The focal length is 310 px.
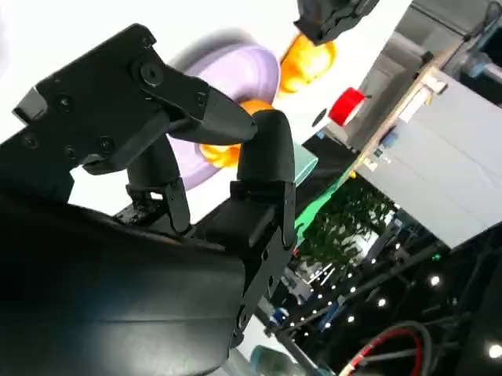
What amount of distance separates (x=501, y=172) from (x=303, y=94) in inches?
83.52

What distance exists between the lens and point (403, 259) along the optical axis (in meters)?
4.663

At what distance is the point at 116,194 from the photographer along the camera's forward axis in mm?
344

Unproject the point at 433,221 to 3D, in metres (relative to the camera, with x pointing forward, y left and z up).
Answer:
(2.482, -1.483, -0.257)

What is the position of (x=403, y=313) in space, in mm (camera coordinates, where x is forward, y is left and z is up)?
(4524, -2264, -1833)

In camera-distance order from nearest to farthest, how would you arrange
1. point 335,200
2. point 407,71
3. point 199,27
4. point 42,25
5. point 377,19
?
point 42,25, point 199,27, point 377,19, point 407,71, point 335,200

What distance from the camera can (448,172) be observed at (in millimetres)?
2206

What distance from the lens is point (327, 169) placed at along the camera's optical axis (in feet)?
3.703

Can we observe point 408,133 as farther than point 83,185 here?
Yes

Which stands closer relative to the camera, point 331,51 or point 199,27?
point 199,27

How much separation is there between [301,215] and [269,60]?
2.501 ft

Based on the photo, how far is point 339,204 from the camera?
4201mm

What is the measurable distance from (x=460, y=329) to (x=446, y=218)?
2.001m

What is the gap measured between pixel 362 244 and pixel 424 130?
2.638 m

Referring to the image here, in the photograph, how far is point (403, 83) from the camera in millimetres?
1934

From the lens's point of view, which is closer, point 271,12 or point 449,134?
point 271,12

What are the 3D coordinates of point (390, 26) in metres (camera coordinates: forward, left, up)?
(0.677, -0.310, 0.367)

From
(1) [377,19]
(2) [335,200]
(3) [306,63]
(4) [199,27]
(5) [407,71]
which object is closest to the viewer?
(4) [199,27]

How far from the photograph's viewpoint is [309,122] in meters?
0.720

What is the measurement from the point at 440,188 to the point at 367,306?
304.0 centimetres

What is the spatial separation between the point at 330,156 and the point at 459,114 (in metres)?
1.400

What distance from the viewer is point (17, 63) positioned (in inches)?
7.00

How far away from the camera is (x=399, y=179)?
246.1 cm
